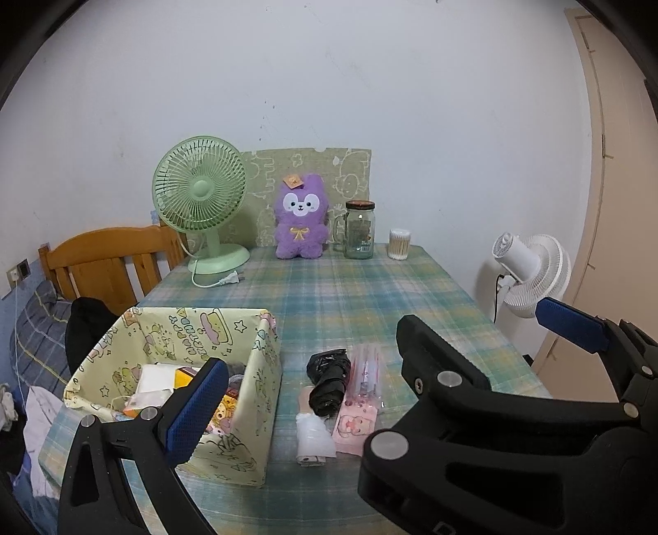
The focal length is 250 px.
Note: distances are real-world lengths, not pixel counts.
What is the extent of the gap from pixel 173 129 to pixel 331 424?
31.85 inches

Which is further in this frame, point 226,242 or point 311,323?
point 226,242

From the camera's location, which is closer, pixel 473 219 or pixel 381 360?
pixel 381 360

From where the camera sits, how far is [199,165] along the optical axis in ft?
1.38

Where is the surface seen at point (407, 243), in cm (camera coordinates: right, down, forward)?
(19.4, -11.4, 62.3)

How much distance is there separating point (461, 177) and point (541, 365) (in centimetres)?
112.1

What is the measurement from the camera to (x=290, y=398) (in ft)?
0.89

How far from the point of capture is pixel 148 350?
0.26 m

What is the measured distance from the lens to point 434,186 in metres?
0.67

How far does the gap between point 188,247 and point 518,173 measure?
114.6 cm

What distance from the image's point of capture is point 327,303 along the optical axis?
453 millimetres

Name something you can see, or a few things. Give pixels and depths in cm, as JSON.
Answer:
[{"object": "yellow cartoon-print box", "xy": [263, 395], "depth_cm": 19.5}, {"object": "pink pouch", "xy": [357, 411], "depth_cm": 24.1}, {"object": "desk", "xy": [353, 296], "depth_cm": 47.0}, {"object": "white roll", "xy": [312, 438], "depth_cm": 20.6}]

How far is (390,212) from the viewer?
703 mm

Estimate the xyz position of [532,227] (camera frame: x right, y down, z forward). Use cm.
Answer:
(78.5, -23.9, 74.2)

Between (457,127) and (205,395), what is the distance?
0.84 meters

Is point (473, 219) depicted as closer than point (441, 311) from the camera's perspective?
No

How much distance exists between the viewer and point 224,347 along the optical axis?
0.27 meters

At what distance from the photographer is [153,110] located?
473 millimetres
